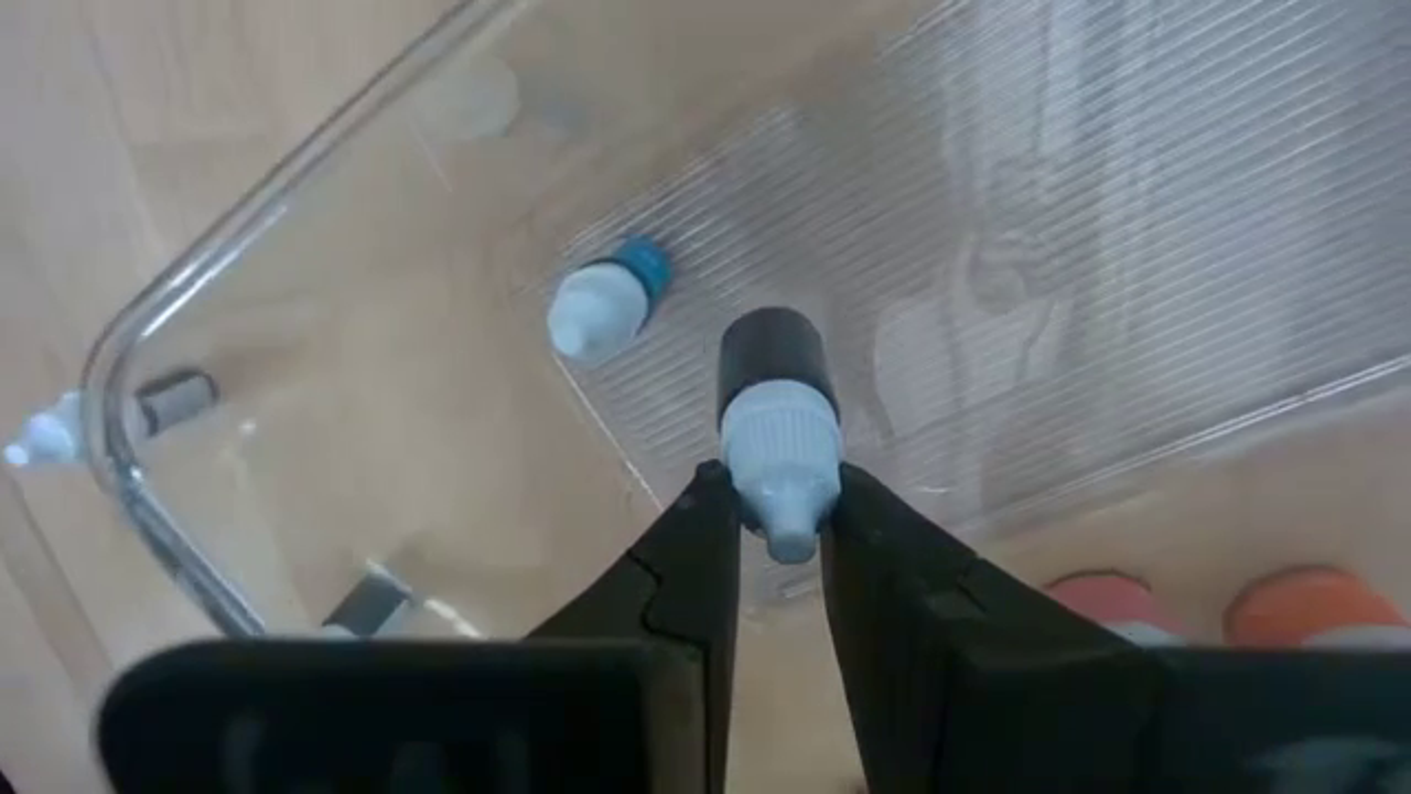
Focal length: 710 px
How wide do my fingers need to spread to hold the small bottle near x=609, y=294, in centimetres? It measures about 1.9 centimetres.
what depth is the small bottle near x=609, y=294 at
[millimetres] Close to 151 millimetres.
